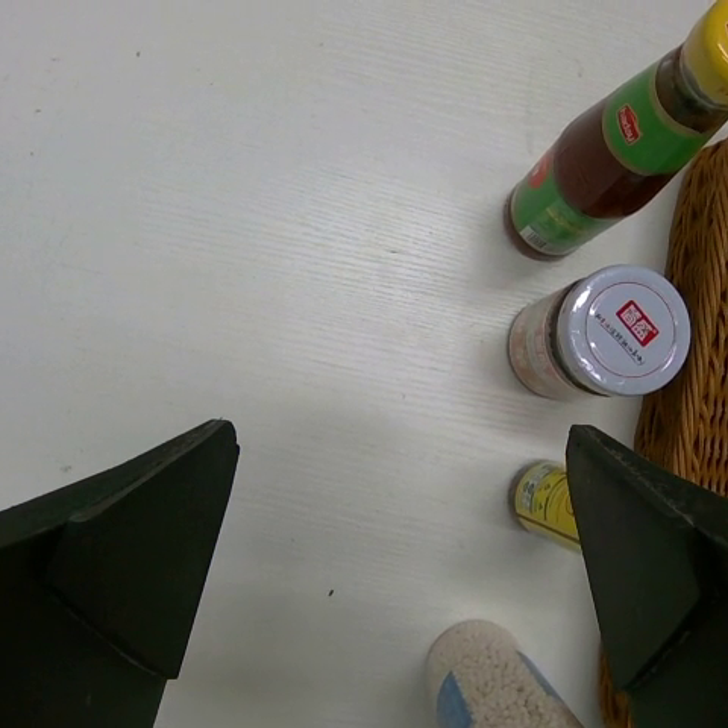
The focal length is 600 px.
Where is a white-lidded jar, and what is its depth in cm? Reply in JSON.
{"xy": [610, 334], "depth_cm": 27.0}
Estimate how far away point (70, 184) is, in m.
0.330
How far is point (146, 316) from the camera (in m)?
0.331
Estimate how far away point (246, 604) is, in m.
0.330
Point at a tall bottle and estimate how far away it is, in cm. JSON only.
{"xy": [615, 158], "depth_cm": 24.5}
